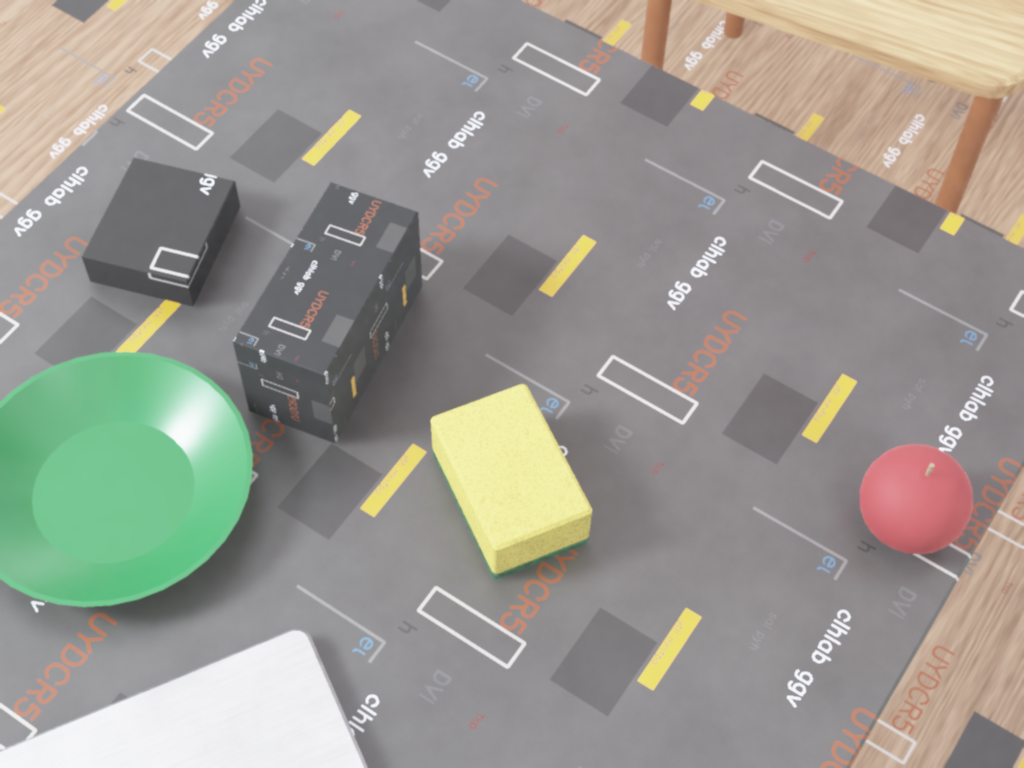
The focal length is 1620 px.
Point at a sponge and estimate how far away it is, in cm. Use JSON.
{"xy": [510, 481], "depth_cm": 88.6}
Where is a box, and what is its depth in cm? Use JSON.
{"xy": [162, 231], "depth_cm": 98.9}
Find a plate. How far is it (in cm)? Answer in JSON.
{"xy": [116, 477], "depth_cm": 92.4}
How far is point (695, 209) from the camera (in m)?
1.038
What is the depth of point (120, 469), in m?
0.927
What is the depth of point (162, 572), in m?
0.878
